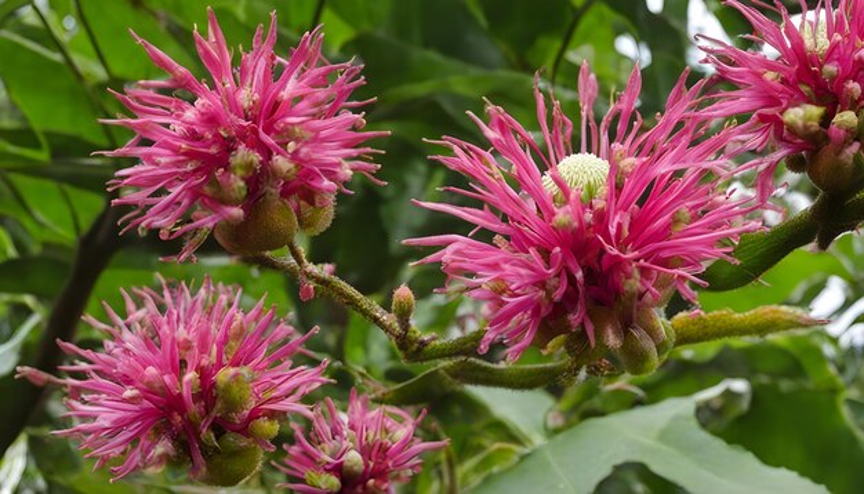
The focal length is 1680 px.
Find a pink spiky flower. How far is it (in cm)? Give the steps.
Position in the image: (587, 217)
Endpoints: (418, 261), (728, 164)
Span in pixels = √((728 − 418)² + (261 − 164)²) = 325 px
Physical span ≈ 5.7 cm
Distance from the camera = focal length × physical span ÷ span in pixels = 1680 × 5.7 ÷ 325 = 29.5 cm
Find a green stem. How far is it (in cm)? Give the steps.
Position in the image: (371, 311)
Endpoints: (253, 255), (468, 355)
Span in pixels = √((468 − 253)² + (355 − 255)²) = 237 px
Physical span ≈ 4.3 cm
Distance from the camera = focal length × physical span ÷ span in pixels = 1680 × 4.3 ÷ 237 = 30.5 cm
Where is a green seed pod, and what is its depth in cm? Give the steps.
Position in the image: (260, 228)
Endpoints: (220, 243), (293, 214)
Span in pixels = √((293 − 220)² + (243 − 214)²) = 79 px
Physical span ≈ 1.4 cm
Distance from the camera = focal length × physical span ÷ span in pixels = 1680 × 1.4 ÷ 79 = 29.8 cm
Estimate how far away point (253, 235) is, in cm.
29.3
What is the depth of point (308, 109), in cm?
30.3
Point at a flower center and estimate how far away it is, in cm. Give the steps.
Position in the image: (578, 177)
Endpoints: (544, 188), (607, 164)
Span in pixels = √((607 − 544)² + (188 − 164)²) = 67 px
Physical span ≈ 1.2 cm
Distance from the camera = focal length × physical span ÷ span in pixels = 1680 × 1.2 ÷ 67 = 30.1 cm
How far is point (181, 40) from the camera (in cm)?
41.4
